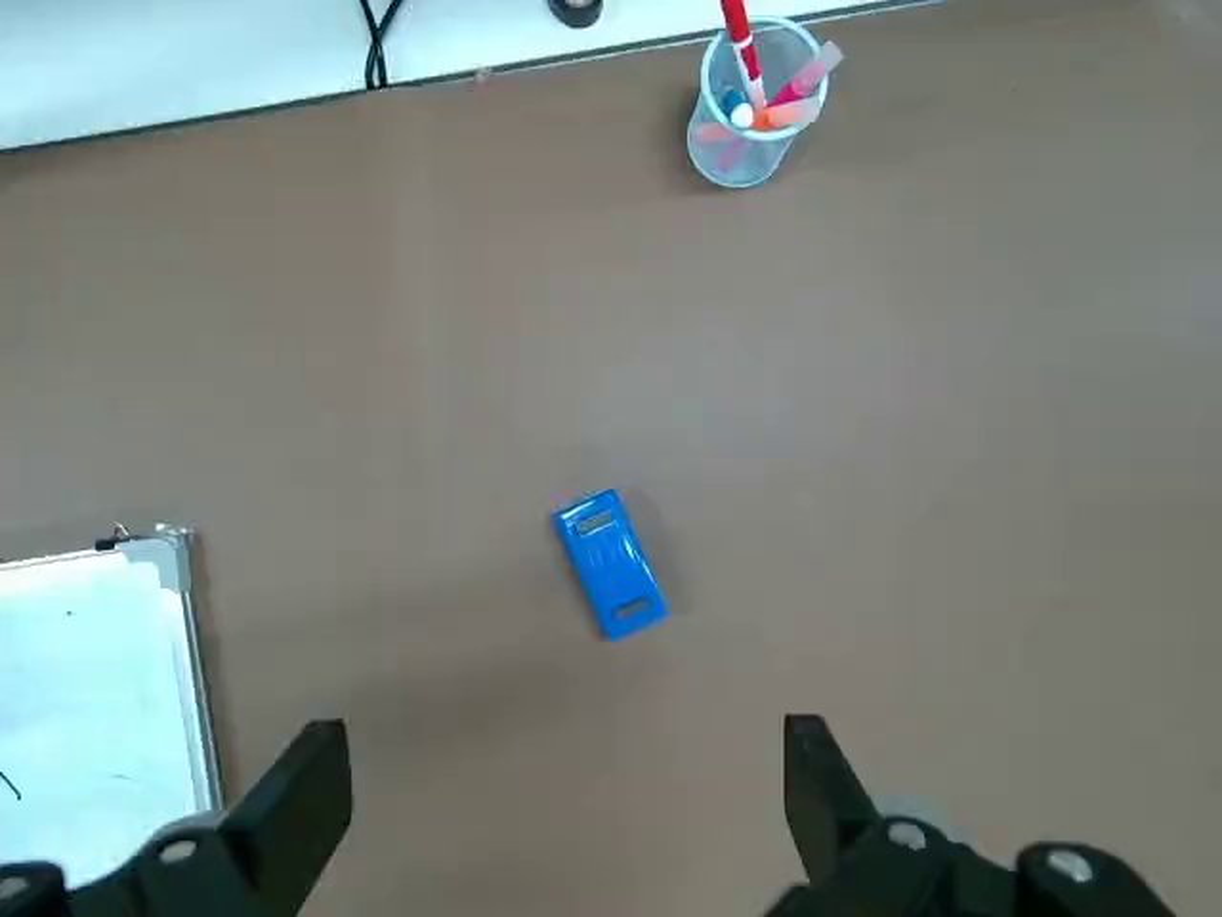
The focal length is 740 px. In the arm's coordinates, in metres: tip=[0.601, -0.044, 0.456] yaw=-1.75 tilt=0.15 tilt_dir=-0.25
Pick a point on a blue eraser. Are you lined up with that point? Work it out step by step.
Blue eraser: pixel (596, 533)
Where the gripper would land: (599, 552)
Gap right in the picture: about -0.002 m
Gap up in the picture: about 0.015 m
Picture right, in the arm's axes = (cos(yaw), sin(yaw)) = (cos(-1.75), sin(-1.75)) = (-0.178, -0.984)
Picture up, in the arm's axes = (-sin(yaw), cos(yaw)) = (0.984, -0.178)
Move = gap right * picture right + gap up * picture up = -0.002 * (-0.178, -0.984) + 0.015 * (0.984, -0.178) = (0.015, -0.001) m
Goal = tip + move = (0.601, -0.044) + (0.015, -0.001) = (0.616, -0.045) m
Distance to move = sqrt(0.015^2 + (-0.001)^2) = 0.015 m
Lined up (within 0.02 m)? 0.015 < 0.02, so yes
